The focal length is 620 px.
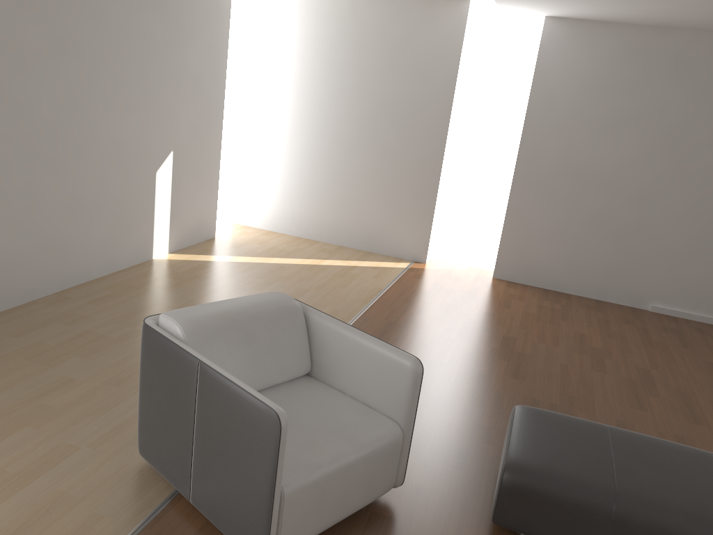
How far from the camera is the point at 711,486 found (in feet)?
7.99

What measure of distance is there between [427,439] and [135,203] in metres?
3.19

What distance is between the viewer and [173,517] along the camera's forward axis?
2.37 m

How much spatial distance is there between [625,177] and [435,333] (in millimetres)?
2566

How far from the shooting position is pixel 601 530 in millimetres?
2324

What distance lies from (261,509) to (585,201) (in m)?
4.77

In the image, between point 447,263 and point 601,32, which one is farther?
point 447,263

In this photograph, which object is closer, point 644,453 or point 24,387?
point 644,453

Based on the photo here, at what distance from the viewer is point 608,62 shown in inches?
218

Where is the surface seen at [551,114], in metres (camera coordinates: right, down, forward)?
(1.82, -1.43, 5.79)

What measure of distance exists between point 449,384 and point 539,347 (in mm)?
1125

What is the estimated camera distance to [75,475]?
8.31ft

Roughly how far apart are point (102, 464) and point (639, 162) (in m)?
5.08

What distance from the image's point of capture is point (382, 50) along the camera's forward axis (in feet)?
20.1

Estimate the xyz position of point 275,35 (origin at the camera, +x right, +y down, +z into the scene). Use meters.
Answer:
(-0.85, -2.42, 6.44)

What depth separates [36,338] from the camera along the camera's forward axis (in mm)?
3664

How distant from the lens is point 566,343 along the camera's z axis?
15.6 feet

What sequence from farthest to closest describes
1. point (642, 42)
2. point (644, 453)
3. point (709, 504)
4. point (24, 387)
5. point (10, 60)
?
point (642, 42) → point (10, 60) → point (24, 387) → point (644, 453) → point (709, 504)

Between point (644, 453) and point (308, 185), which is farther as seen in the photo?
point (308, 185)

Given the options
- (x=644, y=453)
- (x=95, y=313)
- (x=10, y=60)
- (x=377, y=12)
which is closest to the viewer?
(x=644, y=453)

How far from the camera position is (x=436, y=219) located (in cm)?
658

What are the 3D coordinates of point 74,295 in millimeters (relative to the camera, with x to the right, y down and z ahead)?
(-2005, 196, 4396)

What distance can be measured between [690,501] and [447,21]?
15.8 feet
